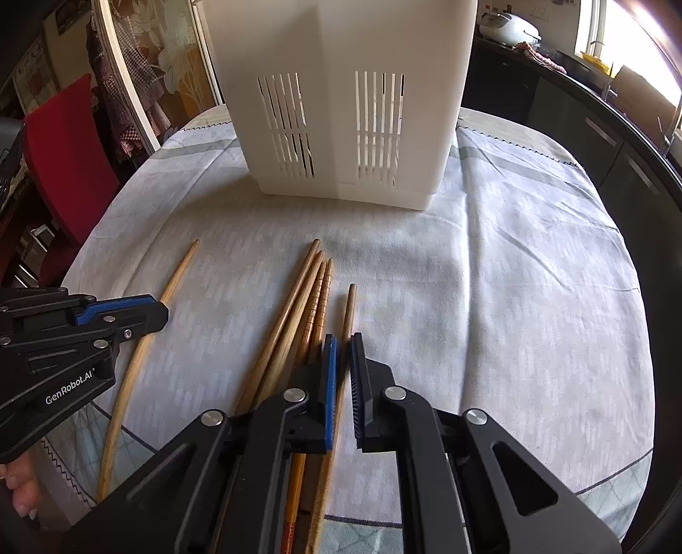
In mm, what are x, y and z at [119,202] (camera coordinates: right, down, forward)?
(-265, -96, 223)

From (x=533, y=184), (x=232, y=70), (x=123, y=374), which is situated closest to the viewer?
(x=232, y=70)

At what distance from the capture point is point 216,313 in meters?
0.143

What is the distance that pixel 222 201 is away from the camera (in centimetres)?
19.4

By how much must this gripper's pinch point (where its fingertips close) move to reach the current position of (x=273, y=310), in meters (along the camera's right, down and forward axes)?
(-0.037, -0.020, 0.013)

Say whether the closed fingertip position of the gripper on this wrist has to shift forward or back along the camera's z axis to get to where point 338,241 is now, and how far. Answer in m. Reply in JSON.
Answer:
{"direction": "forward", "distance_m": 0.032}

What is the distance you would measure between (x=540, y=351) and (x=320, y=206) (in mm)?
173

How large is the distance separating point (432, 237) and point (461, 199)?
51 millimetres

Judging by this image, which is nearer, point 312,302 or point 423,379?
point 423,379

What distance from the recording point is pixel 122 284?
160mm

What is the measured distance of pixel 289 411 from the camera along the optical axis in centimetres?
7.3

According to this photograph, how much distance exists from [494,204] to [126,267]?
30.6 centimetres

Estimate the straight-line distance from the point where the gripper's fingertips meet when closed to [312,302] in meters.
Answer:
0.032

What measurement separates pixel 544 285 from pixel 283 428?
174mm

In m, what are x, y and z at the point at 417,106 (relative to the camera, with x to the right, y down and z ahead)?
(0.039, -0.087, 0.106)

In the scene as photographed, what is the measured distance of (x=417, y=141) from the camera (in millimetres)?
125

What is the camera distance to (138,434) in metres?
0.103

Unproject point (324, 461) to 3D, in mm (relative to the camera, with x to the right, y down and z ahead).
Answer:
(-7, 82, 99)

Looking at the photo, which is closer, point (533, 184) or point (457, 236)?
point (457, 236)

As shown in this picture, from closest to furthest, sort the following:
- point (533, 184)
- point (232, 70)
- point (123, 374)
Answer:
1. point (232, 70)
2. point (123, 374)
3. point (533, 184)

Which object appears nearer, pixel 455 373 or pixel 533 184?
pixel 455 373

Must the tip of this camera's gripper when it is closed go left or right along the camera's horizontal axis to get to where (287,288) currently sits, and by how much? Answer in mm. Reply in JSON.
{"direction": "left", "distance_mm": 31}

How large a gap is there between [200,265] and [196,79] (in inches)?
51.61

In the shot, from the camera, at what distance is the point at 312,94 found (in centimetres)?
11.2

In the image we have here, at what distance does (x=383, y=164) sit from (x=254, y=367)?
0.135 meters

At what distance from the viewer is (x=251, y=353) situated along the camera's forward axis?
13.0 centimetres

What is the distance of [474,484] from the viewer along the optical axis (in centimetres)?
4.7
